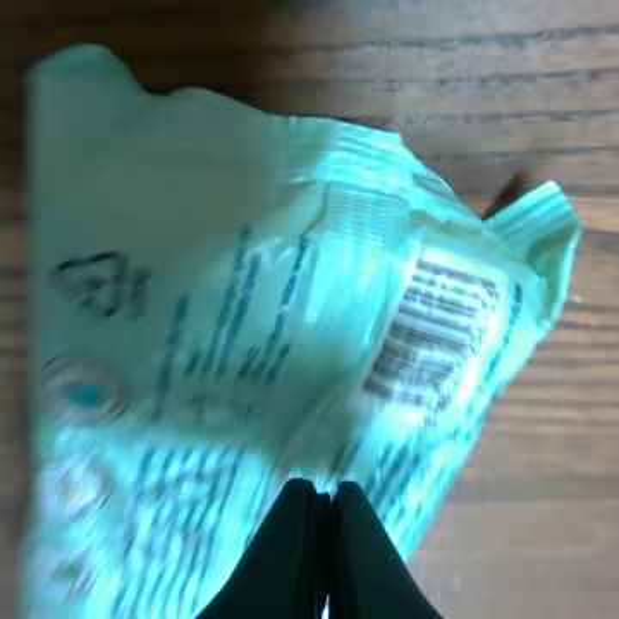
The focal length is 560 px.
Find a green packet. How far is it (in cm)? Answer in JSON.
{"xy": [291, 318], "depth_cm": 8.1}
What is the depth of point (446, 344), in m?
0.09
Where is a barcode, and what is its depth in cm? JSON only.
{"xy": [447, 310], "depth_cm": 8.3}
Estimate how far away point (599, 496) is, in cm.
14.6
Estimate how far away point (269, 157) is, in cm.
7.9
